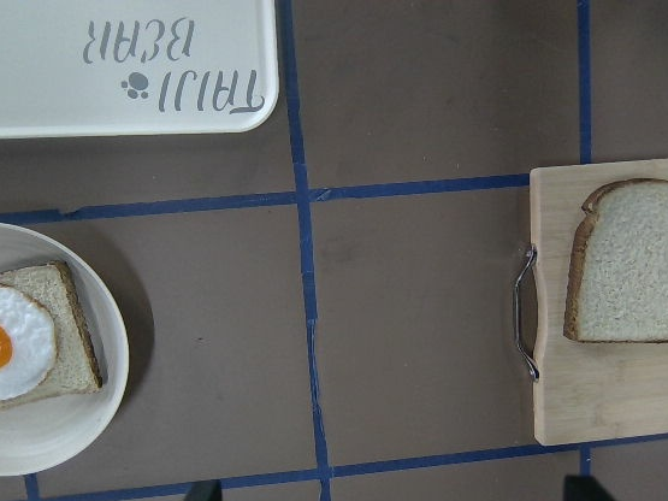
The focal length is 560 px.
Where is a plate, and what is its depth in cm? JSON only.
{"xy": [28, 438], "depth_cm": 45.2}
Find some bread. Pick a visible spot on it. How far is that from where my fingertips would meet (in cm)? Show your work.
Where the fingertips would meet: at (389, 490), depth ≈ 16.0 cm
Bread: at (636, 255), depth ≈ 45.4 cm
Ahead = object depth - fingertip depth = 45.4 - 16.0 = 29.4 cm
Right of the fingertips ≈ 22.2 cm
Down from the fingertips ≈ -8.5 cm
Total distance = √(ahead² + right² + down²) = √(29.4² + 22.2² + (-8.5)²) = 37.8 cm
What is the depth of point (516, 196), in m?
0.46
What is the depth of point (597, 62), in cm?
45.2
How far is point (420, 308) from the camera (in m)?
0.47
